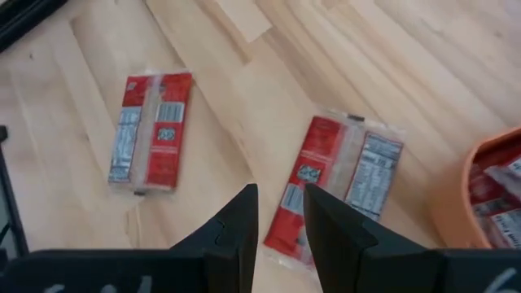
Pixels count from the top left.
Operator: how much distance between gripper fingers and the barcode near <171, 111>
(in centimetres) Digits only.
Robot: 29.1
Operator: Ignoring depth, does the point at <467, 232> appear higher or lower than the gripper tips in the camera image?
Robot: lower
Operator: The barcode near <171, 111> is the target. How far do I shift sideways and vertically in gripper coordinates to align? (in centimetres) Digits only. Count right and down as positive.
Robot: [-13.0, 2.3]
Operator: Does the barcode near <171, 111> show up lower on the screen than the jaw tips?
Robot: no
